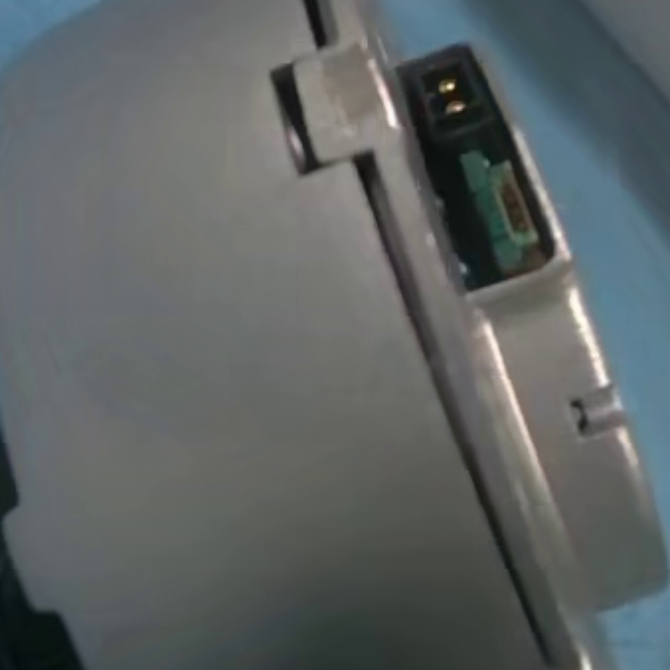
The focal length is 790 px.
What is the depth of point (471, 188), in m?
0.073
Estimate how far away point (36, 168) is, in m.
0.069
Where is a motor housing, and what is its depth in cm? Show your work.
Position in the image: (255, 441)
Edges: (16, 487), (582, 290)
Apparent span = √((582 − 16)² + (487 − 290)²) = 599 px
Physical span ≈ 4.9 cm
Depth = focal length × physical span ÷ apparent span = 790 × 4.9 ÷ 599 = 6.5 cm
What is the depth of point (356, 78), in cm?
6.5
